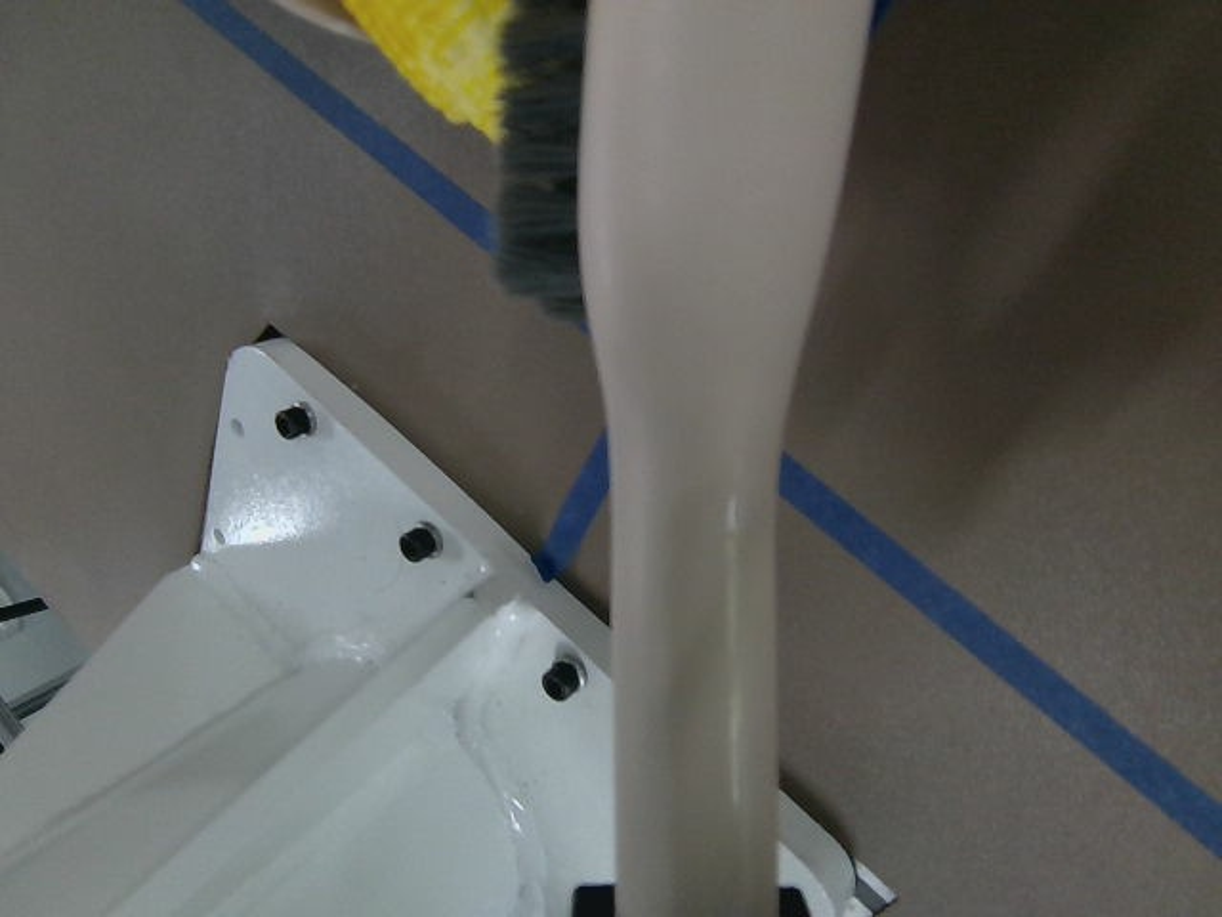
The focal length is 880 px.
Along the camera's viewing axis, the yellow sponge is 15.7 cm out.
